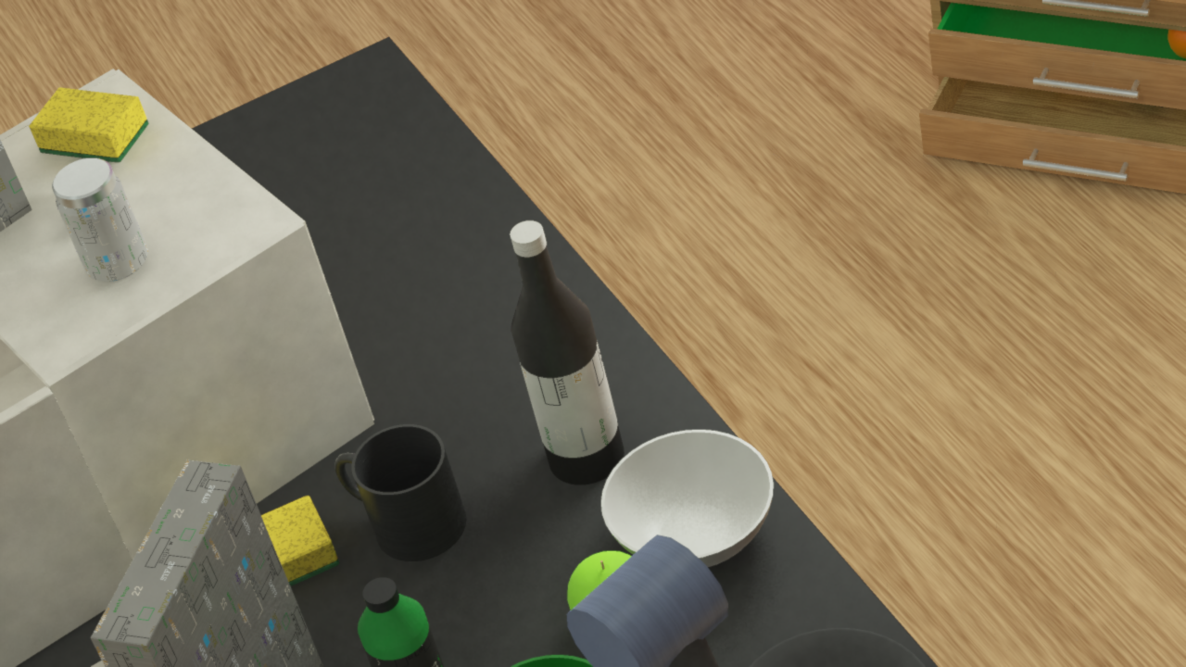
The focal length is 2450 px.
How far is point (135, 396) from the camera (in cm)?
228.7
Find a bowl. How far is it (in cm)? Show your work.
Location: (689, 494)
Edges: (606, 481), (768, 508)
Span in pixels = √((768 - 606)² + (508 - 481)²) = 164 px
True span ≈ 15.7 cm
Distance from the camera = focal length · true span / span in pixels = 2450 · 15.7 / 164 = 234.5 cm
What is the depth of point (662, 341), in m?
3.72
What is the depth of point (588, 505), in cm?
237.1
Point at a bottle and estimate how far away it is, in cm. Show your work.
Location: (562, 368)
Edges: (520, 363), (596, 341)
Span in pixels = √((596 - 520)² + (363 - 341)²) = 79 px
True span ≈ 7.5 cm
Distance from the camera = focal length · true span / span in pixels = 2450 · 7.5 / 79 = 232.6 cm
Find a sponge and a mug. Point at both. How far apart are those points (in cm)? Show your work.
Sponge: at (89, 124), depth ≈ 243.3 cm
Mug: at (413, 510), depth ≈ 231.0 cm
Difference in the image plane ≈ 50.1 cm
Depth difference = 243.3 - 231.0 = 12.3 cm
Straight-line distance = √(difference in the image plane² + depth difference²) = √(50.1² + 12.3²) = 51.6 cm
